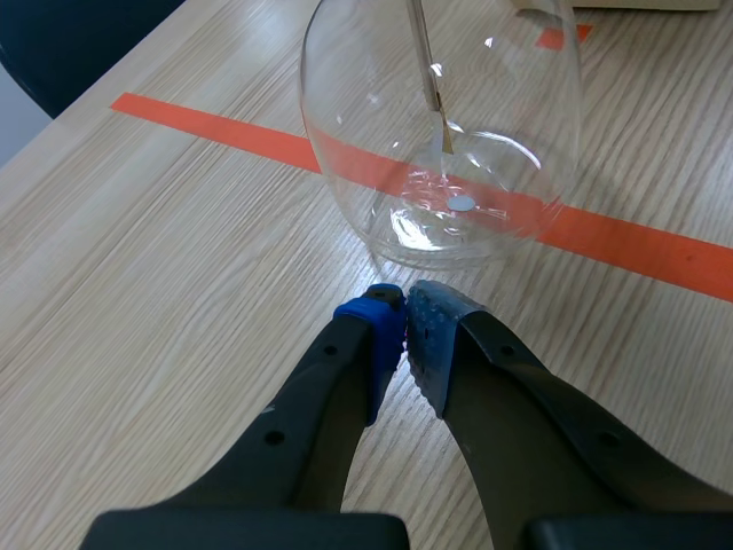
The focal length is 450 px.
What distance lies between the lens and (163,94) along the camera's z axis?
350mm

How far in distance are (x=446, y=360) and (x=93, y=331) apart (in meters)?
0.20

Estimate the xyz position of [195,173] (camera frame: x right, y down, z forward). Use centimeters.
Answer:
(-10.8, -6.8, 27.7)

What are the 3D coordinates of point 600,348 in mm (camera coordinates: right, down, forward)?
(75, 21, 146)

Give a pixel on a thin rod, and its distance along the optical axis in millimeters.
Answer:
[426,59], 146 millimeters

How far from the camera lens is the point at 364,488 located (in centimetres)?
14.8

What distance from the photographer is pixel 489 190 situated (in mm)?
193

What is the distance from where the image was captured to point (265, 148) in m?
0.27

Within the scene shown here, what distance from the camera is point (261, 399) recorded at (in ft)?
0.58

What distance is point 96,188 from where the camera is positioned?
308 mm

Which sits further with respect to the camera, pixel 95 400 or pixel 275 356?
pixel 95 400

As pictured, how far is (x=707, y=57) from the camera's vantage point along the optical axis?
193mm

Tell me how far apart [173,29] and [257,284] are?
33.9cm

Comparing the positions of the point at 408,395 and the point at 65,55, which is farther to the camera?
the point at 65,55

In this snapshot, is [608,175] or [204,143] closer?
[608,175]

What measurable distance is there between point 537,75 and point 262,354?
0.595 feet

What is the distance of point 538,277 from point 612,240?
0.03 meters

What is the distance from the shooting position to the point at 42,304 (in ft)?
0.85
